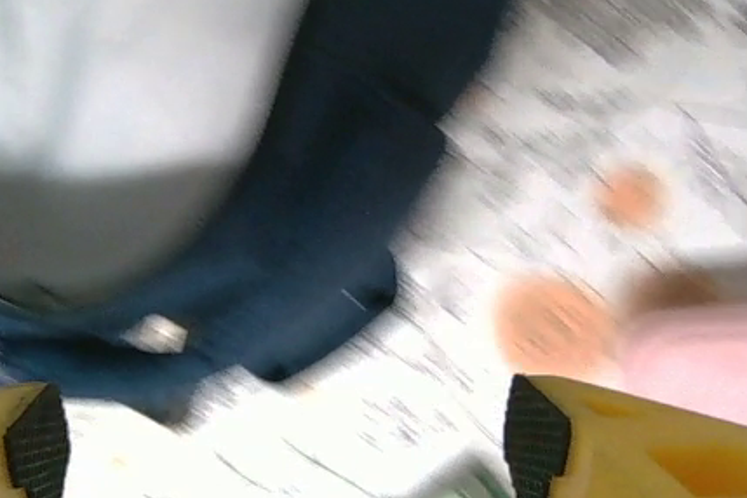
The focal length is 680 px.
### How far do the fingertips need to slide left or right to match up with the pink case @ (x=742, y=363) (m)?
right: 0.151

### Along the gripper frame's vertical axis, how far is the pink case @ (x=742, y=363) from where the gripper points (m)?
down: 0.083

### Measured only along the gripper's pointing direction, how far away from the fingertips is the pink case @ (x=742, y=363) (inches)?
3.9

